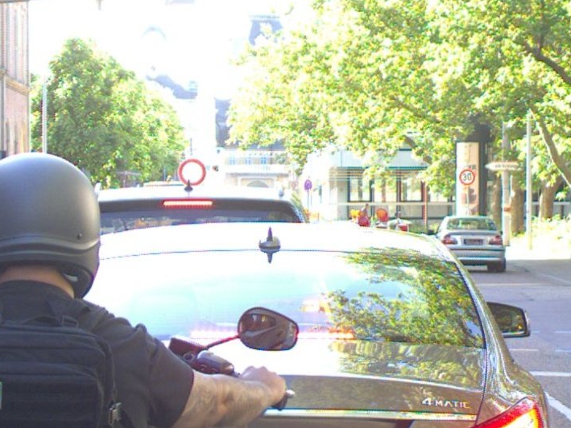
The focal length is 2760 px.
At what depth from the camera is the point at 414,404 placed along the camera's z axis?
26.3ft

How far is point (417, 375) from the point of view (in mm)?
8126

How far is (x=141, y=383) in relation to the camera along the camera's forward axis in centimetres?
509

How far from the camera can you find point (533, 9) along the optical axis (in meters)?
70.3

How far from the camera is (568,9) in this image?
70014mm

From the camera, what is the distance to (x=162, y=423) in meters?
5.11

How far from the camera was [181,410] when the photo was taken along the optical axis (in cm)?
517
